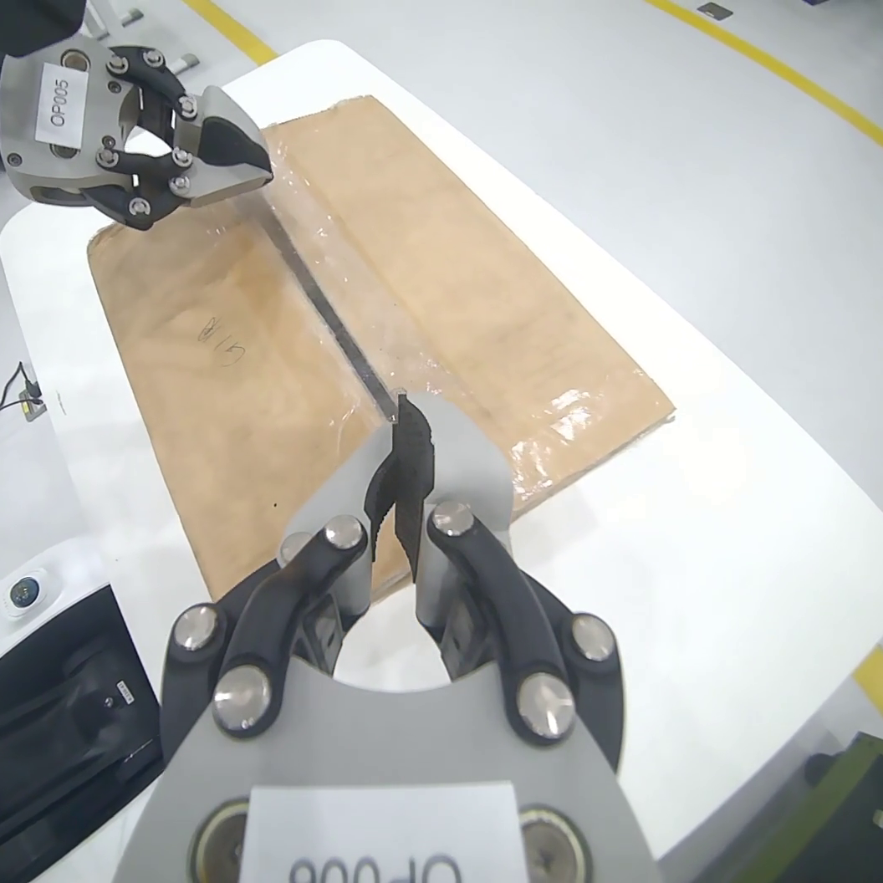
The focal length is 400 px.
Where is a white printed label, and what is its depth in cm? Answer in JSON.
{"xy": [63, 87], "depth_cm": 16.7}
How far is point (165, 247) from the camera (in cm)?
26.5
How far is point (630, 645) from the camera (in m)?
0.306
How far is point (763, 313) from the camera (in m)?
1.042
